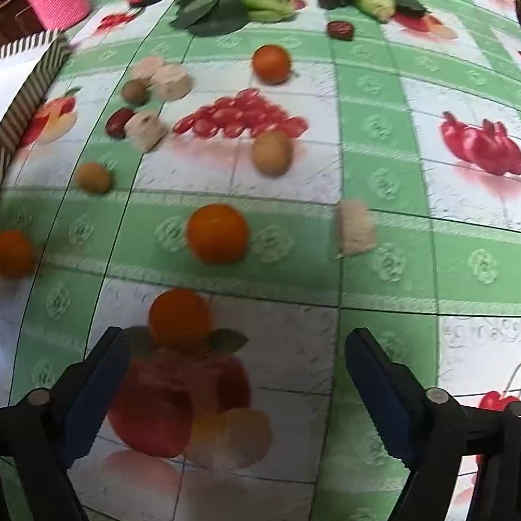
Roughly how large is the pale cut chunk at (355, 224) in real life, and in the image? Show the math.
True size ≈ 2.8 cm
Opposite edges: (354, 199), (357, 254)
Size in the image = √((357 - 354)² + (254 - 199)²) = 55 px
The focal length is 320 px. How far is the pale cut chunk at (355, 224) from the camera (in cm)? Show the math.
Depth = focal length · true size / size in the image = 320 · 2.8 / 55 = 16.3 cm
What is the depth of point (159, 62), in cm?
23.4
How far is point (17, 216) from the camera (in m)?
0.211
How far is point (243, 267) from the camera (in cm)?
17.3
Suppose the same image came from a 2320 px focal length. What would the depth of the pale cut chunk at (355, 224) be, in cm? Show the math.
Depth = focal length · true size / size in the image = 2320 · 2.8 / 55 = 118.1 cm
